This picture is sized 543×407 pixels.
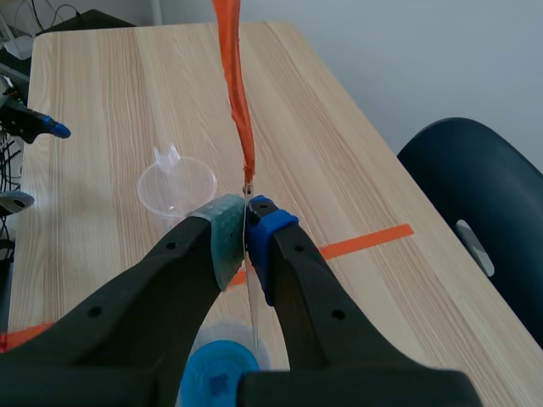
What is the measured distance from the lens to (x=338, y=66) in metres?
1.117

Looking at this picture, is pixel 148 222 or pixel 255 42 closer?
pixel 148 222

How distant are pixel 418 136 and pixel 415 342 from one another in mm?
389

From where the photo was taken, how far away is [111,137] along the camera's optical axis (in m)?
0.556

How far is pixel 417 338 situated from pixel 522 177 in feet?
1.032

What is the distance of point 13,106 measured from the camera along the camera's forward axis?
406 millimetres

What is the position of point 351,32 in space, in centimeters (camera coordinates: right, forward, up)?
(23.1, 101.8, 52.4)

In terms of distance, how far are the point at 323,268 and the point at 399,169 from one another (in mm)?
549

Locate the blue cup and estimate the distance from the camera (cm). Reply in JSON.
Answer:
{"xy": [222, 373], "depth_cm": 35.2}

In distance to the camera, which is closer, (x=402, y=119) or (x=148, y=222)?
(x=148, y=222)

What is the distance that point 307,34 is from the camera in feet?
3.607

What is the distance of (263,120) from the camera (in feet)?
2.041

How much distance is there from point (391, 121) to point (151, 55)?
80.0cm

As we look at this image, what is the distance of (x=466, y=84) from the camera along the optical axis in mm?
949

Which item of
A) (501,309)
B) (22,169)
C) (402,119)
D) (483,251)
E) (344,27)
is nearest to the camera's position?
(501,309)

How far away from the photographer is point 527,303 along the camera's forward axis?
0.471m

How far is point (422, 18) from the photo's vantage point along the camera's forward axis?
89.6 centimetres

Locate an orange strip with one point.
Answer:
(238, 94)

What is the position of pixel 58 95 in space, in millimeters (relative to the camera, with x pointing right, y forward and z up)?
(-403, 604, 197)
